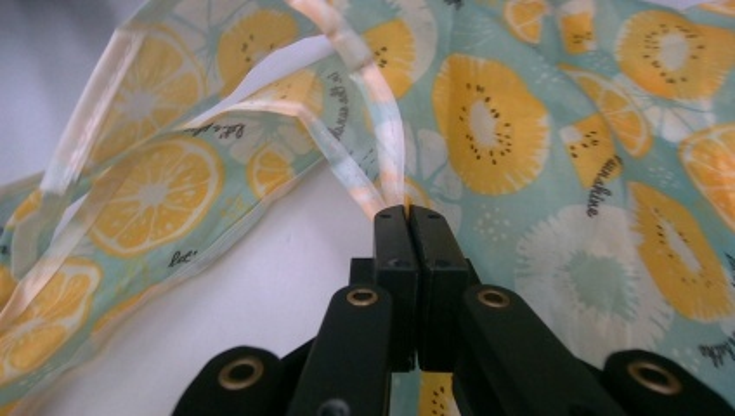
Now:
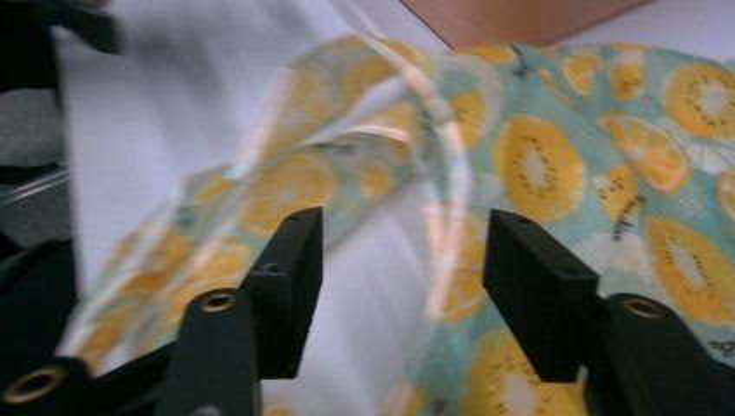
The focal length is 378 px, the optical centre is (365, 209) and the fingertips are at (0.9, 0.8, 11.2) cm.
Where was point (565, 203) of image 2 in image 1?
[526, 168]
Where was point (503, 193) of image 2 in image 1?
[447, 159]
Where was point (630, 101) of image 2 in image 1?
[583, 56]
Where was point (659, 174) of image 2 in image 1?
[623, 137]
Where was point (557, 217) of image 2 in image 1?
[515, 188]
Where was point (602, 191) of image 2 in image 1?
[572, 148]
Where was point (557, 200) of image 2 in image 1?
[514, 164]
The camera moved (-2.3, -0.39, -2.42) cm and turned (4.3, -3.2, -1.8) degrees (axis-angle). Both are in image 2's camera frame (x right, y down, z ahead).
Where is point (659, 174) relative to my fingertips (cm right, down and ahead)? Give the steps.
Match in image 1: (623, 137)
Lens distortion: small
Corrected for the turn = (623, 137) rotated by (-4.3, 3.2, 1.8) degrees = (654, 172)
Shift in x = 654 - 659 = -5 px, too small to triangulate
Estimated depth ≈ 17.0 cm
Right of the camera ≈ 13.4 cm
Down from the camera ≈ -1.6 cm
Offset = (right, down, depth) - fingertips = (13.4, -1.6, 17.0) - (0.9, 0.8, 11.2) = (12.5, -2.4, 5.8) cm
Between the fingers? no
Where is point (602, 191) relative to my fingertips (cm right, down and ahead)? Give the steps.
Match in image 1: (572, 148)
Lens distortion: small
Corrected for the turn = (572, 148) rotated by (-4.3, 3.2, 1.8) degrees = (600, 182)
Shift in y = 182 - 191 = -9 px, too small to triangulate
Estimated depth ≈ 16.7 cm
Right of the camera = (x - centre x) × depth / focal length = (602 - 365) × 16.7 / 378 = 10.5 cm
Down from the camera = (y - centre y) × depth / focal length = (191 - 209) × 16.7 / 378 = -0.8 cm
Offset = (right, down, depth) - fingertips = (10.5, -0.8, 16.7) - (0.9, 0.8, 11.2) = (9.6, -1.6, 5.5) cm
Between the fingers? no
